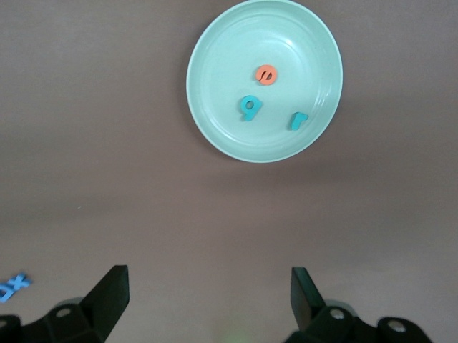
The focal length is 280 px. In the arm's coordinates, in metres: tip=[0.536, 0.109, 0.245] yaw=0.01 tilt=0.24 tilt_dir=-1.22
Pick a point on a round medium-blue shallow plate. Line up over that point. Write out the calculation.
Round medium-blue shallow plate: at (279, 33)
Going straight down, the gripper lands at: (207, 155)
Error right in the image ~ 0.096 m
Error up in the image ~ 0.158 m
Image right, in the arm's axes = (cos(yaw), sin(yaw)) = (cos(0.01), sin(0.01)) = (1.000, 0.010)
Image up, in the arm's axes = (-sin(yaw), cos(yaw)) = (-0.010, 1.000)
Move = error right * image right + error up * image up = 0.096 * (1.000, 0.010) + 0.158 * (-0.010, 1.000) = (0.094, 0.159) m
Target = tip + move = (0.536, 0.109) + (0.094, 0.159) = (0.630, 0.268) m
Distance to move = sqrt(0.094**2 + 0.159**2) = 0.185 m
Lined up to begin with (within 0.02 m)? 0.185 >= 0.02, so no
